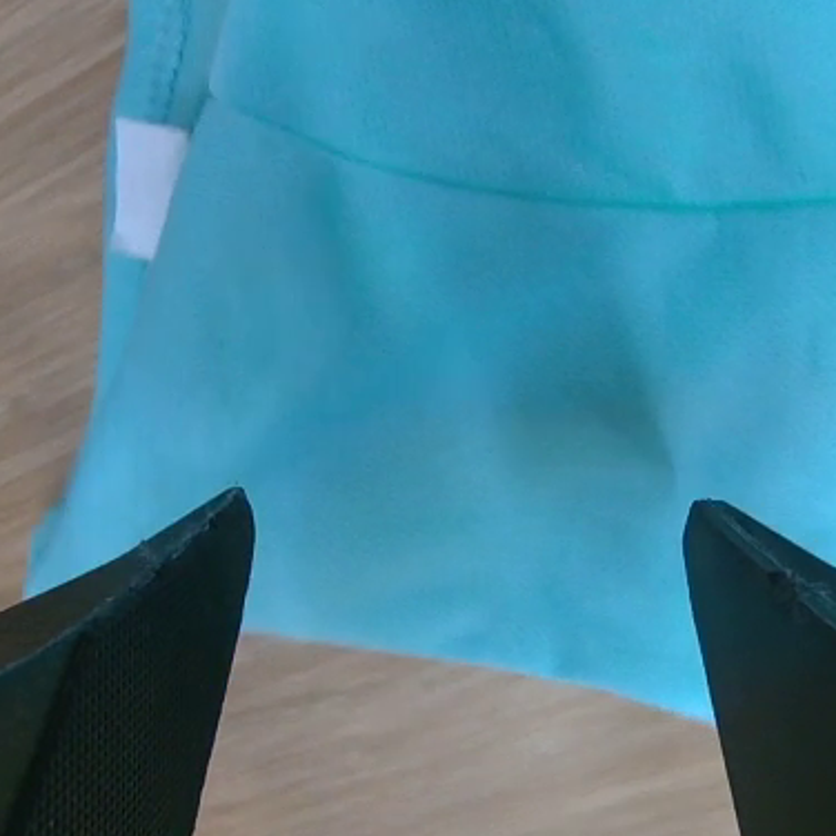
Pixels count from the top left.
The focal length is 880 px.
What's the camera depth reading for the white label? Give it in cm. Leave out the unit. 17.1
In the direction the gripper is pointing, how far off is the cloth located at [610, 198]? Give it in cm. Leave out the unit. 4.9
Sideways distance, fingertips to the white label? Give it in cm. left: 6.4
